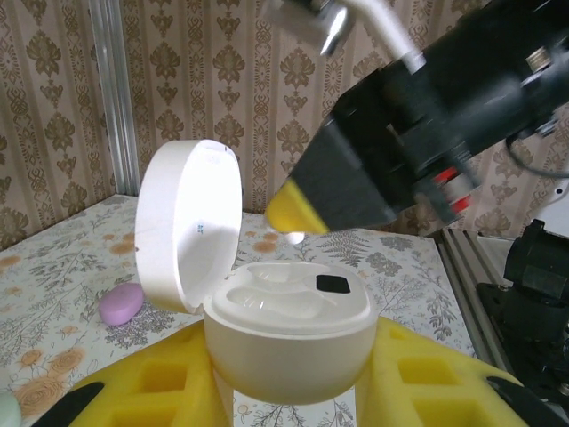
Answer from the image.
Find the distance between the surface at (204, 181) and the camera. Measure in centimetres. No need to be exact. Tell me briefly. The z-distance from the camera to the surface at (204, 181) is 9 centimetres.
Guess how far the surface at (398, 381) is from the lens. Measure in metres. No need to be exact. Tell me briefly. Looking through the camera, the surface at (398, 381) is about 0.06 metres away.
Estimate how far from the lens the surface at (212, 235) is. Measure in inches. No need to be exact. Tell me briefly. From where the picture was taken, the surface at (212, 235) is about 4 inches away.
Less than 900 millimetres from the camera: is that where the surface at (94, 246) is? yes
